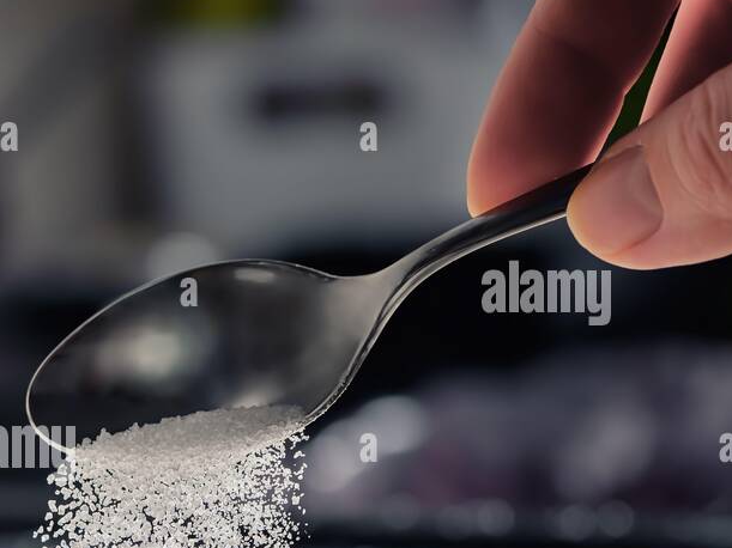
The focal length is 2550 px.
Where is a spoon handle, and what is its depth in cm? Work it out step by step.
Pixel: (488, 229)
Edges: (394, 291), (593, 165)
Apparent size = sqrt((593 - 394)**2 + (291 - 165)**2) = 236 px
Real size ~ 3.3 cm
Distance = focal length * real size / apparent size = 2550 * 3.3 / 236 = 35.7 cm
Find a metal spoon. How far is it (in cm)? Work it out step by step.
Pixel: (246, 332)
Edges: (26, 411), (592, 164)
Apparent size = sqrt((592 - 26)**2 + (411 - 164)**2) = 618 px
Real size ~ 9.0 cm
Distance = focal length * real size / apparent size = 2550 * 9.0 / 618 = 37.1 cm
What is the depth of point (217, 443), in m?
0.366
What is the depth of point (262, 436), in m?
0.366
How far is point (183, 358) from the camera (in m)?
0.372
